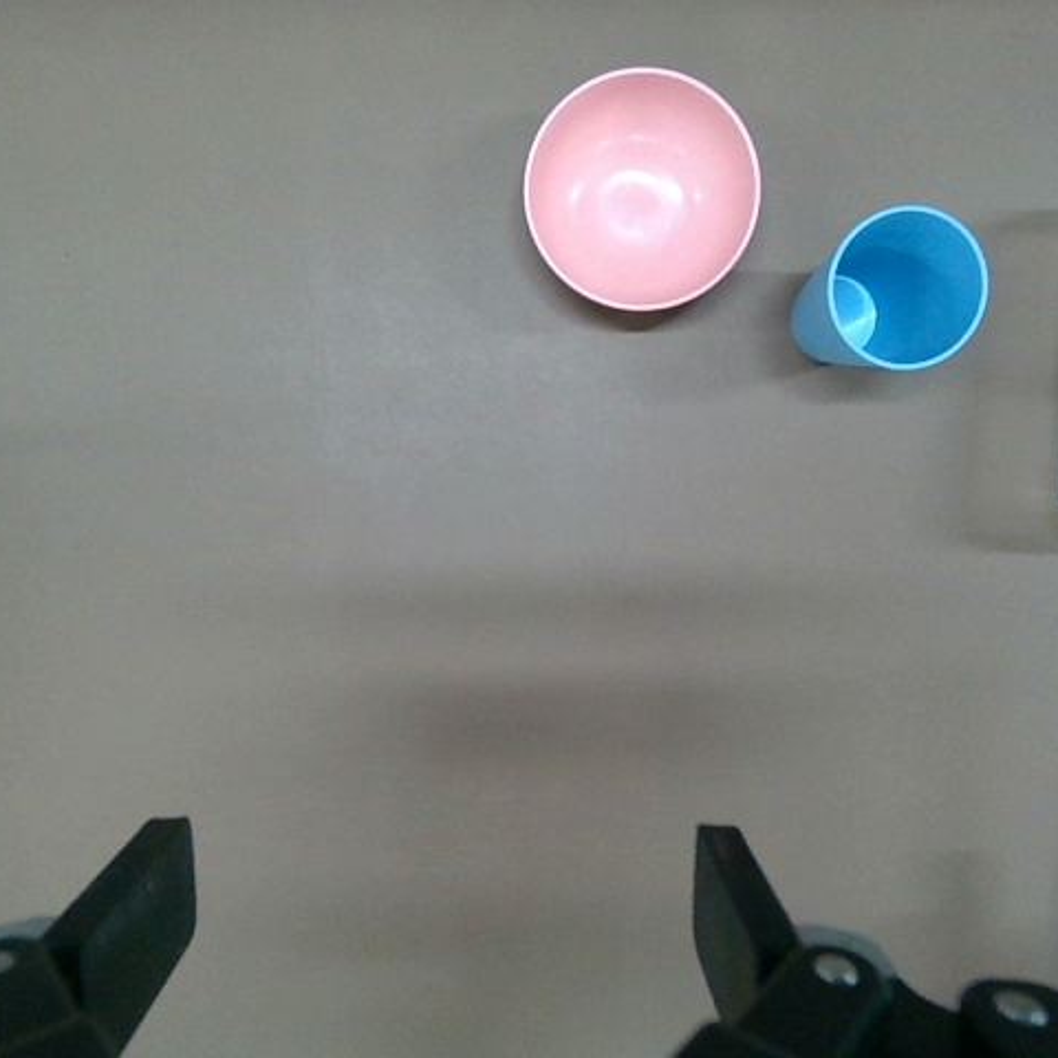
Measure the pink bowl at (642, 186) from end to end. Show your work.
Real span ≈ 13.4 cm
Endpoints: (642, 69), (642, 309)
Span in pixels = 309 - 69 = 240 px
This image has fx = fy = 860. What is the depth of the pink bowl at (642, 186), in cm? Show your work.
Depth = focal length * real span / span in pixels = 860 * 13.4 / 240 = 48.0 cm
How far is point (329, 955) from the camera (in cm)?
58.8
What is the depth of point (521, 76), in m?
0.533
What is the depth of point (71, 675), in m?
0.571
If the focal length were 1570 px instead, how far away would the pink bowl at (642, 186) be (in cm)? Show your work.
Depth = focal length * real span / span in pixels = 1570 * 13.4 / 240 = 87.7 cm
